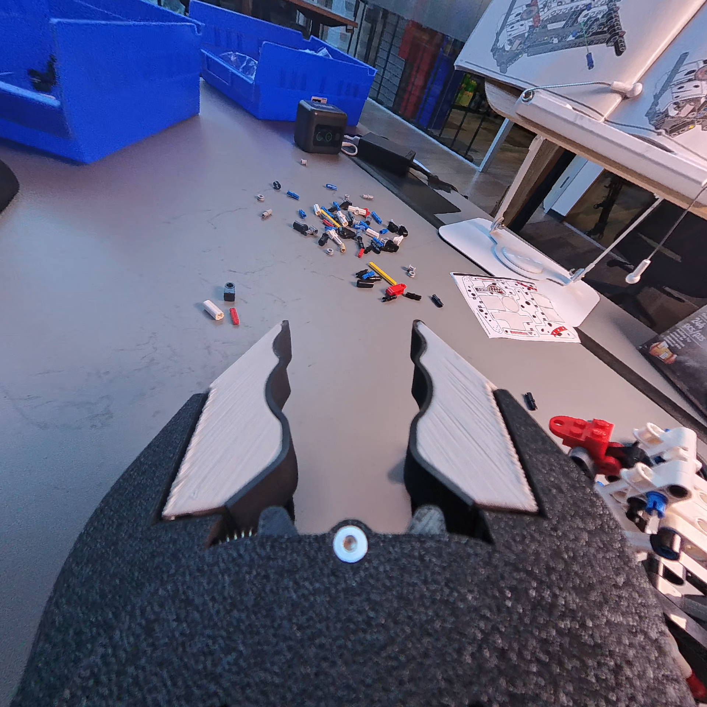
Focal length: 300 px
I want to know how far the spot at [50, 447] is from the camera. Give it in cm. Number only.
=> 15
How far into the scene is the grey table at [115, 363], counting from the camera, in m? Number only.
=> 0.18
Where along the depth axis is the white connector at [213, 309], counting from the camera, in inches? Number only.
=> 9
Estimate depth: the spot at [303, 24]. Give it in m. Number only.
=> 3.35
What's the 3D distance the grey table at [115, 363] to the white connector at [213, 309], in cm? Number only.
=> 7
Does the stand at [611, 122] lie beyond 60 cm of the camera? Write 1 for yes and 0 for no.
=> 0
